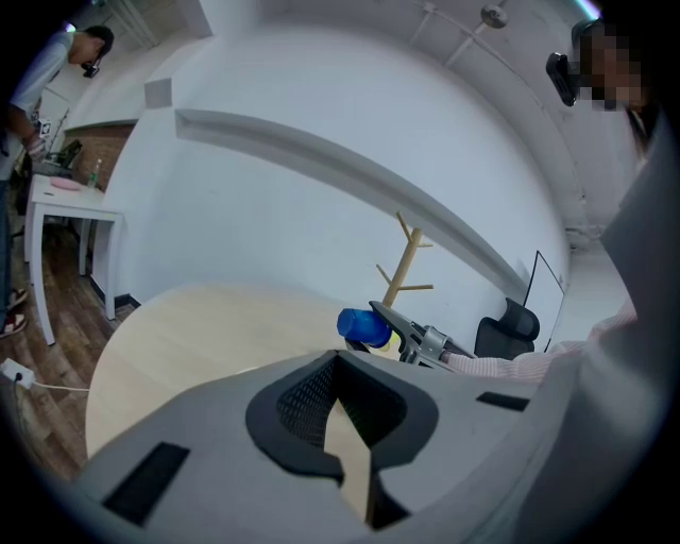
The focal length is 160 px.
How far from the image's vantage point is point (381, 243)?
3.003 ft

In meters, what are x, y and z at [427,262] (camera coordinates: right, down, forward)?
(0.598, -0.040, 0.969)

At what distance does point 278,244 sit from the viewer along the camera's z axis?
0.847 meters

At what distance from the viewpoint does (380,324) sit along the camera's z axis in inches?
9.78

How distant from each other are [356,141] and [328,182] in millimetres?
262

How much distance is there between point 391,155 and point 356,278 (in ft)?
2.298

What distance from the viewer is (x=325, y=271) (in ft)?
2.941

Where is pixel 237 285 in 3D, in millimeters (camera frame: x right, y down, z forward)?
(-359, 59, 526)

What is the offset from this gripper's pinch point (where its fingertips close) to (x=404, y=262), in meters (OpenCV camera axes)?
(0.125, -0.065, 0.191)

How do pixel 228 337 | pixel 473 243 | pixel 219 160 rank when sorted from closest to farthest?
pixel 228 337
pixel 219 160
pixel 473 243

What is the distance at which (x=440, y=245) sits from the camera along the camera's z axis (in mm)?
967

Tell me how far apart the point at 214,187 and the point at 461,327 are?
2.038 metres

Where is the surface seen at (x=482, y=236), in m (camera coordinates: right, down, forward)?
(0.963, -0.215, 0.829)

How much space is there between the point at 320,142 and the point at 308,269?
685 mm

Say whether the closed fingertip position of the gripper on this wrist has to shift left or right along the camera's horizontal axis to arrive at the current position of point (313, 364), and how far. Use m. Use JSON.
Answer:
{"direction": "left", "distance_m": 0.021}

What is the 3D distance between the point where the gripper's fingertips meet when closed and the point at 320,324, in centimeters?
42.7

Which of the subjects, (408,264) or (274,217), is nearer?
(408,264)

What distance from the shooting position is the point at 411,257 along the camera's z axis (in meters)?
0.300

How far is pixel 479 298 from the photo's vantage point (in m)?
1.077

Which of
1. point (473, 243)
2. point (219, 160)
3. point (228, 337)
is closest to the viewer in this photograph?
point (228, 337)

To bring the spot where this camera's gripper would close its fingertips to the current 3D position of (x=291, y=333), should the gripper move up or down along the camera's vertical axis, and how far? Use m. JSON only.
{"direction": "down", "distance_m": 0.113}

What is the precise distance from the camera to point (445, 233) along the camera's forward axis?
95.9 centimetres

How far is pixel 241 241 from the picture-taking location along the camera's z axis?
0.816 m

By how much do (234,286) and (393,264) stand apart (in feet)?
2.732

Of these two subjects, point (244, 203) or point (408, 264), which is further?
point (244, 203)

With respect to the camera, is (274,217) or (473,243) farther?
(473,243)

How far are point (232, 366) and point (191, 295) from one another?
248 millimetres
